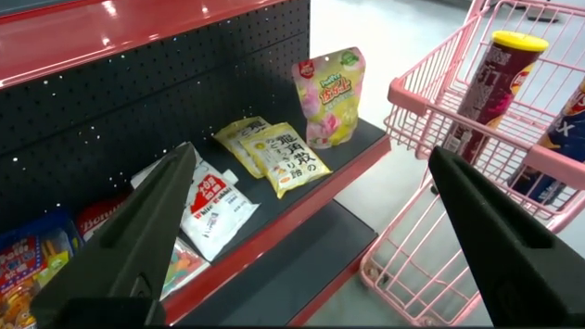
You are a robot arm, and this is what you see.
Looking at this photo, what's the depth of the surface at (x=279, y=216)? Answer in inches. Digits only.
22.5
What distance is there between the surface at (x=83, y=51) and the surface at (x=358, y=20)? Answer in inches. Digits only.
115.0
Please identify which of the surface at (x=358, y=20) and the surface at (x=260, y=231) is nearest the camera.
surface at (x=260, y=231)
